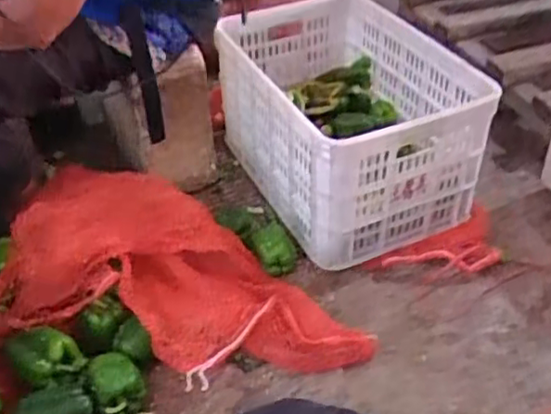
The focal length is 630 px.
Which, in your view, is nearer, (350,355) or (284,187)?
(350,355)

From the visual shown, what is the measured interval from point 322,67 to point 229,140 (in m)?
0.253

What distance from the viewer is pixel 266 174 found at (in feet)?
4.131

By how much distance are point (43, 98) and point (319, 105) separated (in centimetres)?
54.1

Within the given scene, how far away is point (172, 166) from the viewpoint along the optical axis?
1290mm

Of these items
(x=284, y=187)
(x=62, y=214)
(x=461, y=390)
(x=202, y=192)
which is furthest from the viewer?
(x=202, y=192)

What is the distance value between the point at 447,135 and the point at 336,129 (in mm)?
282

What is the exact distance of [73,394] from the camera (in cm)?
90.6

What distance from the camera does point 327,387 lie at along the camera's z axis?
96.0 centimetres

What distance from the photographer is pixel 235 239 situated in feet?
3.634

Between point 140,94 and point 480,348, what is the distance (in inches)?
28.53

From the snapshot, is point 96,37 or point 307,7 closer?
point 96,37

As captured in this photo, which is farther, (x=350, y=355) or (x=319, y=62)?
(x=319, y=62)

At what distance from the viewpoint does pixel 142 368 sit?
962 mm

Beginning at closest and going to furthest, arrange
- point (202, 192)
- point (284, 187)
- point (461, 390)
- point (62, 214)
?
point (461, 390) < point (62, 214) < point (284, 187) < point (202, 192)

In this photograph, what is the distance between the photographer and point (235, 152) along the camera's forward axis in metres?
1.364

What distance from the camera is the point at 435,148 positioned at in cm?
103.9

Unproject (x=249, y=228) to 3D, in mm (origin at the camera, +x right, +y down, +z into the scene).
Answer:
(-49, 41, 1200)

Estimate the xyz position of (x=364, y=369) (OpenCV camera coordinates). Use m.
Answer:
(0.136, 0.251, 0.977)

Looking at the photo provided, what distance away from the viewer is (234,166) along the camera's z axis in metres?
1.359

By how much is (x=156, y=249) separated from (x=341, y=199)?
31.9 centimetres

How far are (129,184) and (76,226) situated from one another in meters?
0.129

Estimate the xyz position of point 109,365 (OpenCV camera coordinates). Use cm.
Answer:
(-23.8, 22.7, 90.7)
